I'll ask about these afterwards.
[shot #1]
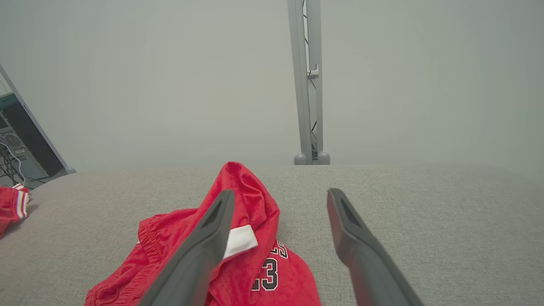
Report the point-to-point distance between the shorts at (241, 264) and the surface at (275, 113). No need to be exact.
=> A straight line from the shorts at (241, 264) to the surface at (275, 113) would be 0.55 m long.
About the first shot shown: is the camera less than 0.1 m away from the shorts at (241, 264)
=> No
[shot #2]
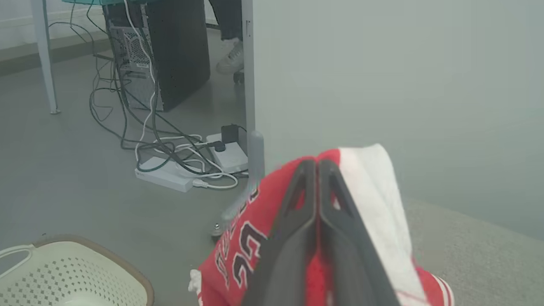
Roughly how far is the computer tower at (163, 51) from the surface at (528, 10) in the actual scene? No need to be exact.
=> The straight-line distance between the computer tower at (163, 51) and the surface at (528, 10) is 1.31 m.
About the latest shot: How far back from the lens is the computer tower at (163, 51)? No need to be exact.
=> The camera is separated from the computer tower at (163, 51) by 1.39 m.
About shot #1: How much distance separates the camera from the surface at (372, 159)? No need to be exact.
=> The camera is separated from the surface at (372, 159) by 0.71 m.
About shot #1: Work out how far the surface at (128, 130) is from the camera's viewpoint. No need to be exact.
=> Relative to the camera, the surface at (128, 130) sits at a depth of 0.83 m.
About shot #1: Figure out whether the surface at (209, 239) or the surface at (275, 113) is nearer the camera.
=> In the depth comparison of the surface at (275, 113) and the surface at (209, 239), the closer one is the surface at (209, 239).
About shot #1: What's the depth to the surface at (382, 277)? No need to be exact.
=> In camera coordinates, the surface at (382, 277) has a depth of 0.06 m.
